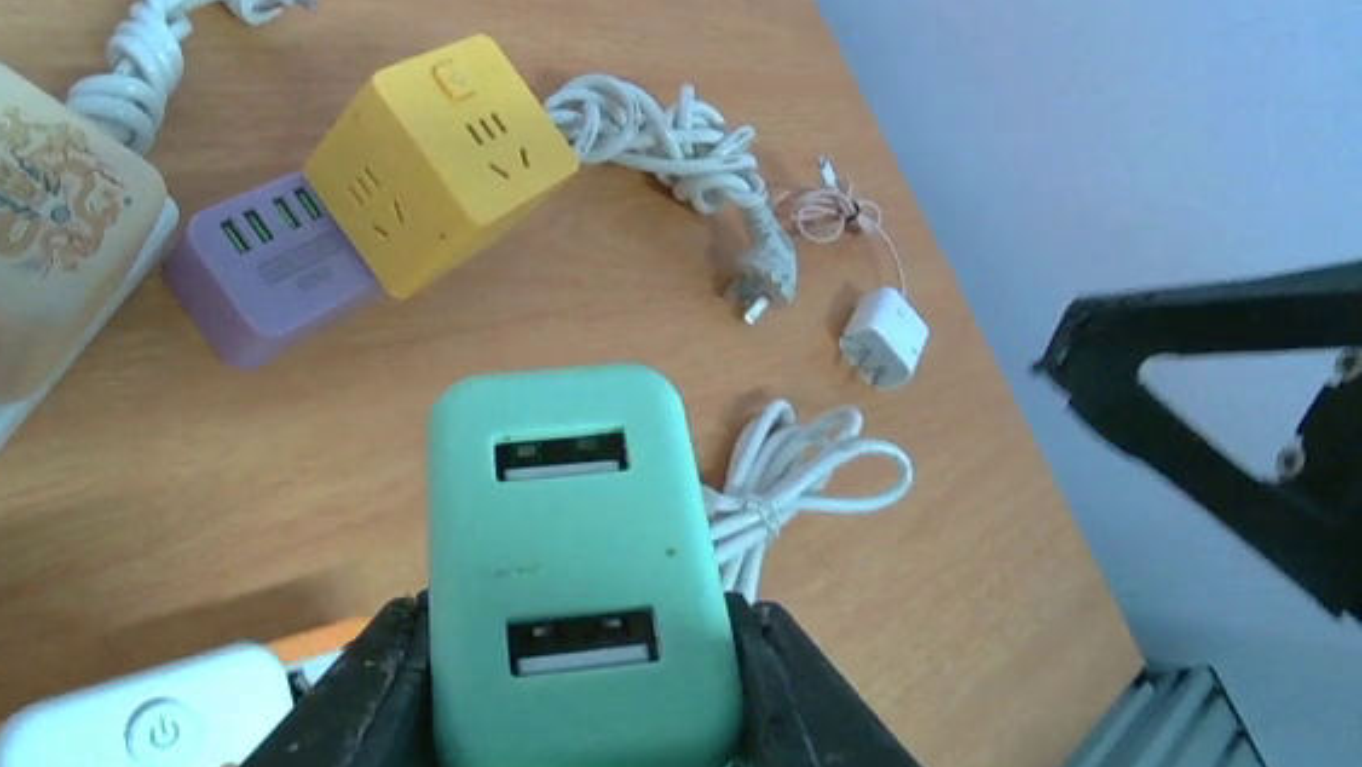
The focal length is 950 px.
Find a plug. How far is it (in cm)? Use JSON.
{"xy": [886, 332], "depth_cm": 51.9}
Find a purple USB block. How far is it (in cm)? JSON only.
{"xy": [262, 267], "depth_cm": 31.0}
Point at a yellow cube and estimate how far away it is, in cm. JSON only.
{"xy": [446, 151], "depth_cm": 29.5}
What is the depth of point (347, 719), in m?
0.07
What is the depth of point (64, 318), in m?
0.22
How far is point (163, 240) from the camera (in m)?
0.30
